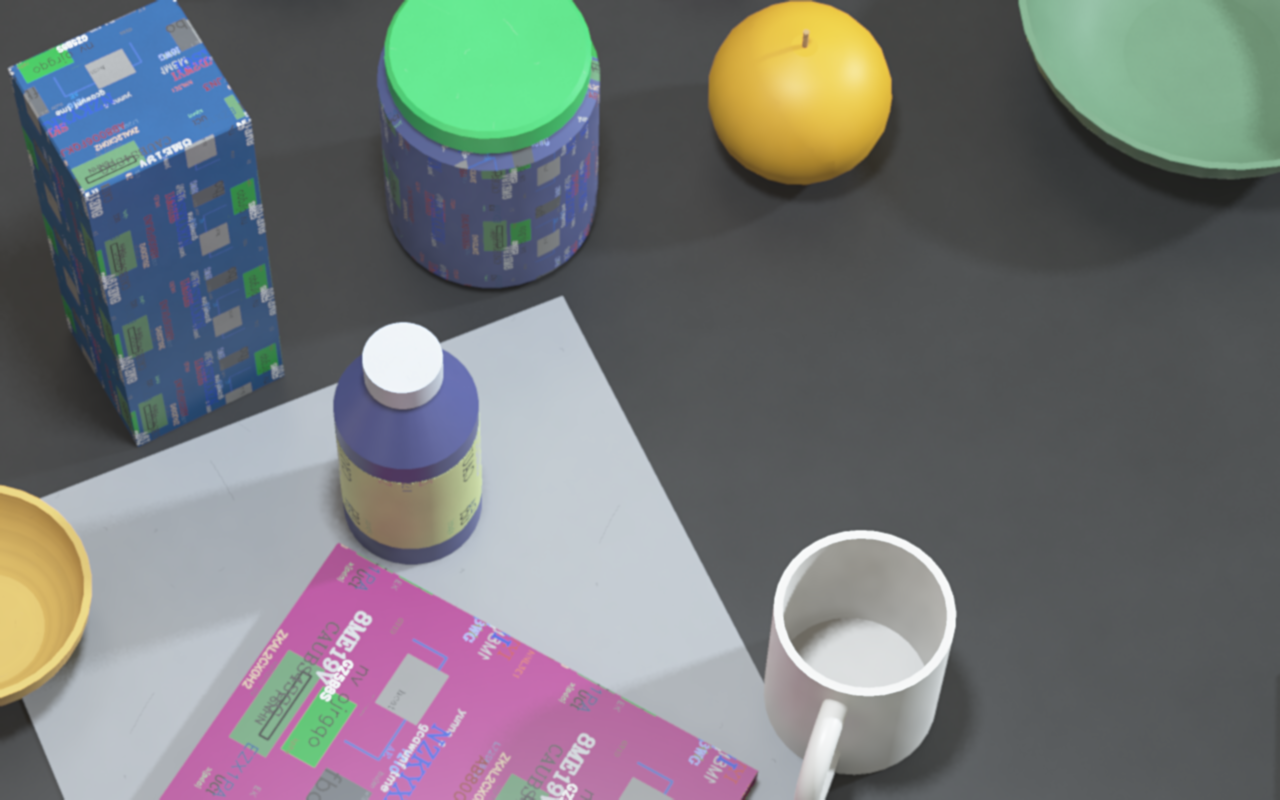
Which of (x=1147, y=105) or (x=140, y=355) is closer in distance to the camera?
(x=140, y=355)

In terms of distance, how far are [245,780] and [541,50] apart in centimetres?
31.0

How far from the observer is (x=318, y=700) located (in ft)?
4.679

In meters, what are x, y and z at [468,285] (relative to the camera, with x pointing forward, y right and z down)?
(1.530, -0.072, -0.048)

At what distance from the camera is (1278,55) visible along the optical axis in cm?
159.0

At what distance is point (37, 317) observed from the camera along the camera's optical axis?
1.518 metres

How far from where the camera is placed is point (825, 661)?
1.446 m

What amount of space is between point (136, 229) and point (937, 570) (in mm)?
328

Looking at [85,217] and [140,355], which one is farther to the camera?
[140,355]

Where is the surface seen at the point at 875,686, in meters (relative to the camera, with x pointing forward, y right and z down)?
(1.441, 0.093, 0.113)

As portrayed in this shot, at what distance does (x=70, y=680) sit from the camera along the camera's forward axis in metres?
1.439

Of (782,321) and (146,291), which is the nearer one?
(146,291)

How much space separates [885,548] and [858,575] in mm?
28

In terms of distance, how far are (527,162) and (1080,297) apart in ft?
0.829

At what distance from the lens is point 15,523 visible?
144.6 cm

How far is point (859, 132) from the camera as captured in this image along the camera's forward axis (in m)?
1.513

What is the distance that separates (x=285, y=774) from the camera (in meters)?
1.411

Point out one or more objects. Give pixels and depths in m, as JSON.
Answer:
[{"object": "box", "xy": [152, 217], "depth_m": 1.353}, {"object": "bottle", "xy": [408, 447], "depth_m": 1.388}]
